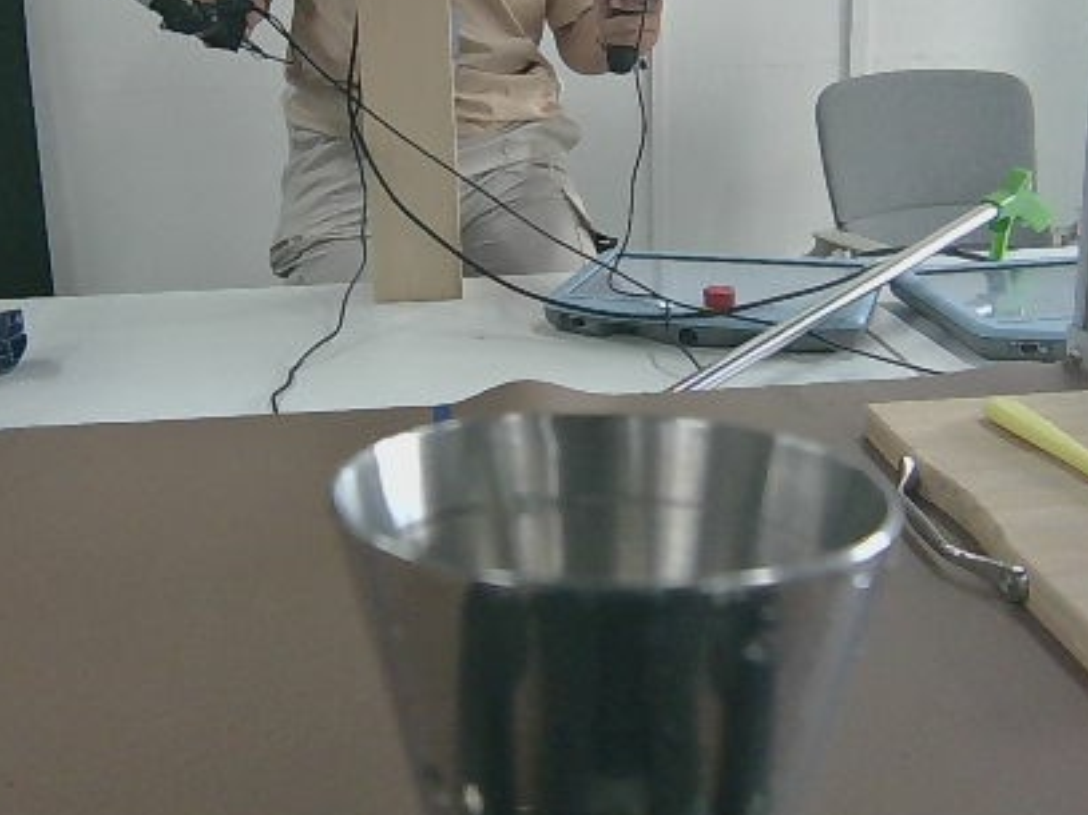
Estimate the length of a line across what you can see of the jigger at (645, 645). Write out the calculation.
Actual size ≈ 8.6 cm
Opposite edges: (378, 645), (854, 645)
Apparent size = 854 - 378 = 476 px
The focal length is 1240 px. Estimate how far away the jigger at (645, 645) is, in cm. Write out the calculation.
Distance = focal length · actual size / apparent size = 1240 · 8.6 / 476 = 22.4 cm
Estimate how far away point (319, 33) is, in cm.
170.1
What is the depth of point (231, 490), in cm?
60.1
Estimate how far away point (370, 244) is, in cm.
129.5
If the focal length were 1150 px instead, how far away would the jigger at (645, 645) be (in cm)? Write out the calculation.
Distance = focal length · actual size / apparent size = 1150 · 8.6 / 476 = 20.8 cm
